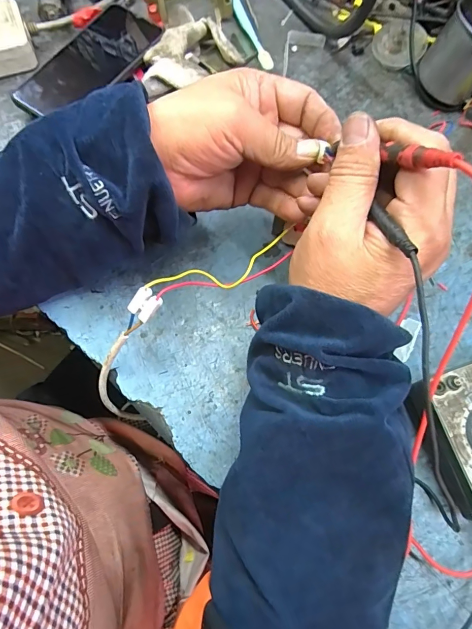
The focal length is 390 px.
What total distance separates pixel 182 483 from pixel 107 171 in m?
0.371

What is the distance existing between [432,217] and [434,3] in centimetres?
43.2

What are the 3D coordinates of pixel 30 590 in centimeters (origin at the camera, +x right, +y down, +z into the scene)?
(-9.1, 12.3, 15.8)

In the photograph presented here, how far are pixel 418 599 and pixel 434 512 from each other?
0.065 metres

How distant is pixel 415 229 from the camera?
0.665 feet

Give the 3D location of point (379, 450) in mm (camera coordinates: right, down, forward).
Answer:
(80, 76, 207)

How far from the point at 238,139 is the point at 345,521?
0.792 feet

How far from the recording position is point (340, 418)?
0.687 ft

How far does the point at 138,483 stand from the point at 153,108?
31.8 centimetres

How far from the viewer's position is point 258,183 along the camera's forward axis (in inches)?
12.33

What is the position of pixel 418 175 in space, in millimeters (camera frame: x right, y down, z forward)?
(91, -68, 203)

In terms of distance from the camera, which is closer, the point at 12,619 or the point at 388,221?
the point at 12,619

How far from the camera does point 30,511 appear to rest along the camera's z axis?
20.0 centimetres

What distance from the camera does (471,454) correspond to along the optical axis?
268mm

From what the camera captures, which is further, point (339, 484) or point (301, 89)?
point (301, 89)

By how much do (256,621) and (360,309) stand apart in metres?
0.183

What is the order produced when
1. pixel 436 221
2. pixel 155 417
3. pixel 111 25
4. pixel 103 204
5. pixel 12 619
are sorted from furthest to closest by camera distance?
1. pixel 111 25
2. pixel 155 417
3. pixel 103 204
4. pixel 436 221
5. pixel 12 619

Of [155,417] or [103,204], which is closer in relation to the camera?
[103,204]

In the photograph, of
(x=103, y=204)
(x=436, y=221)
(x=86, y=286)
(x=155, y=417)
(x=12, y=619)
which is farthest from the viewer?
(x=86, y=286)

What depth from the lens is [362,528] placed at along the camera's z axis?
0.208 metres

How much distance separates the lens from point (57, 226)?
0.279 metres

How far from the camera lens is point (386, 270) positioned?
20.8cm

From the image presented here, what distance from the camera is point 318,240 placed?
0.707ft
